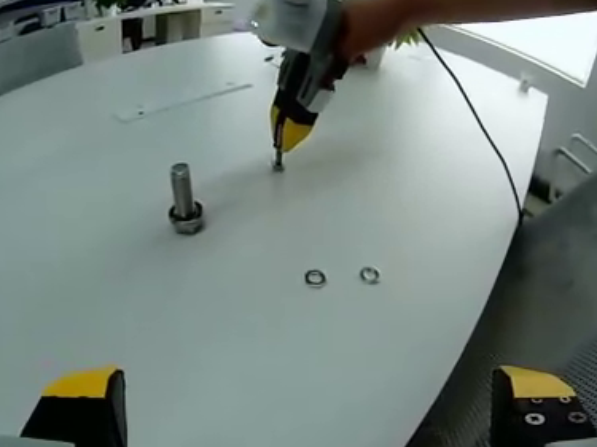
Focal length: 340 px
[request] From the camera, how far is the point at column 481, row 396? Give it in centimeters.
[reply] 20.5 centimeters
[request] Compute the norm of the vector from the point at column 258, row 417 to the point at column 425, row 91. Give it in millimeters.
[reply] 896 millimeters
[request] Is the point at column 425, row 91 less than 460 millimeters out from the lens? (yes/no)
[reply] no
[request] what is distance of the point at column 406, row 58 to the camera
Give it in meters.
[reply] 1.239 meters
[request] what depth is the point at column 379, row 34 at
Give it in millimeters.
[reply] 291 millimeters
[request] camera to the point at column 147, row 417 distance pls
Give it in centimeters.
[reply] 17.7 centimeters
